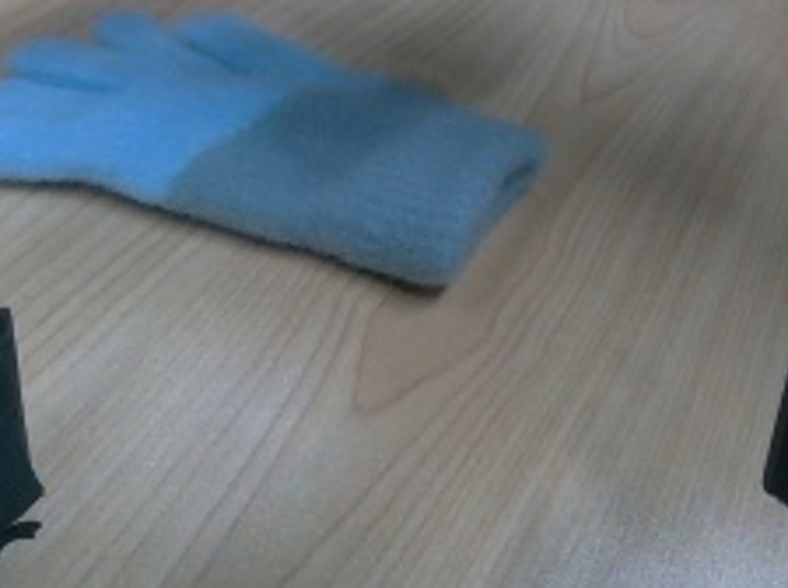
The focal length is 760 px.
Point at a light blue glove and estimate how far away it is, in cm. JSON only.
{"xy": [197, 117], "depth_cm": 17.8}
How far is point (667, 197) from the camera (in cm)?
19.1
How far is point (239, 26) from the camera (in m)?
0.21
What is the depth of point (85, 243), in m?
0.17
